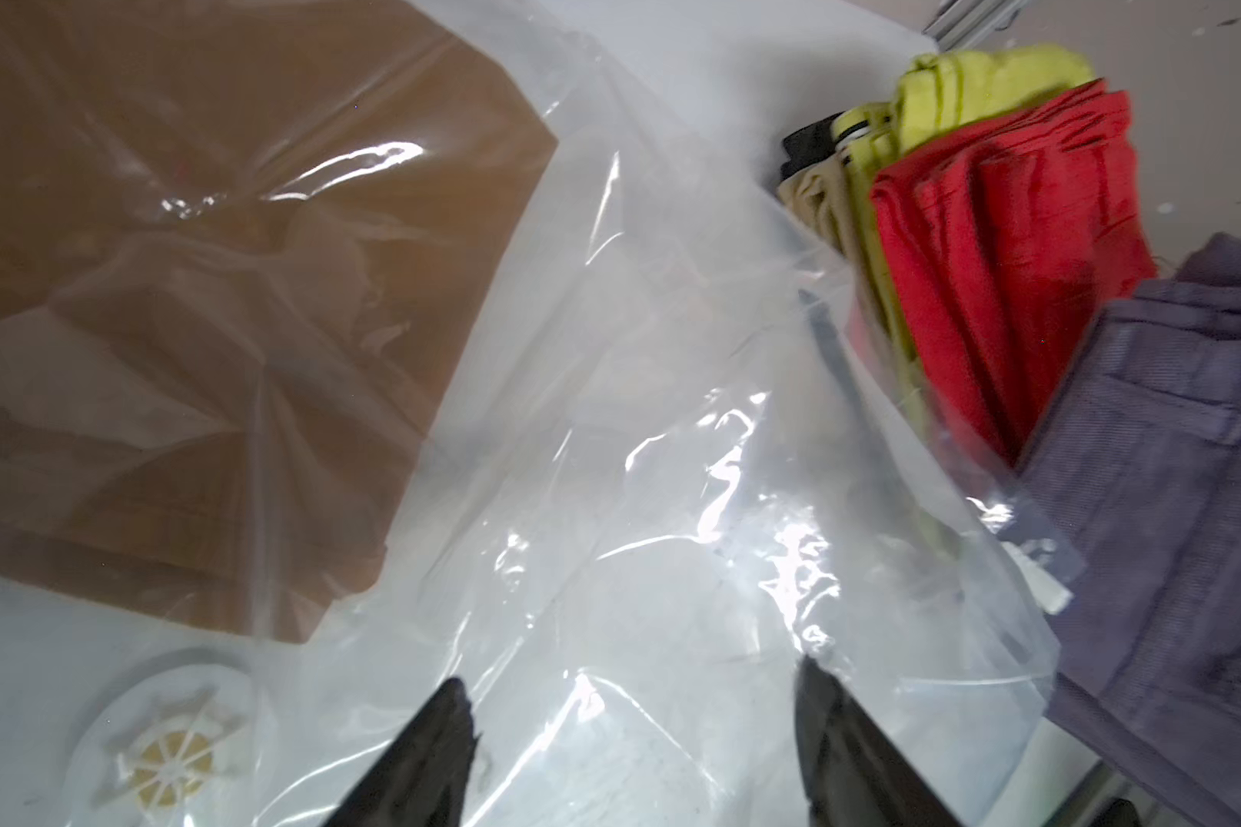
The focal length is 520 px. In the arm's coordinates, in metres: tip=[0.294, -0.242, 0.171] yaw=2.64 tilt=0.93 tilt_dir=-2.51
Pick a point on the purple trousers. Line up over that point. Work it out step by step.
Purple trousers: at (1199, 463)
Going straight down, the gripper lands at: (457, 642)
Error right in the picture ≈ 0.276 m
Error up in the picture ≈ 0.068 m
Picture right, in the arm's axes = (cos(yaw), sin(yaw)) = (cos(2.64), sin(2.64)) = (-0.877, 0.481)
Picture up, in the arm's axes = (-sin(yaw), cos(yaw)) = (-0.481, -0.877)
Move = error right × picture right + error up × picture up = 0.276 × (-0.877, 0.481) + 0.068 × (-0.481, -0.877) = (-0.275, 0.073) m
New position = tip + move = (0.294, -0.242) + (-0.275, 0.073) = (0.019, -0.169) m
Length of the move = √((-0.275)² + 0.073²) = 0.285 m
Lined up before moving (within 0.02 m)? 0.285 ≥ 0.02, so no
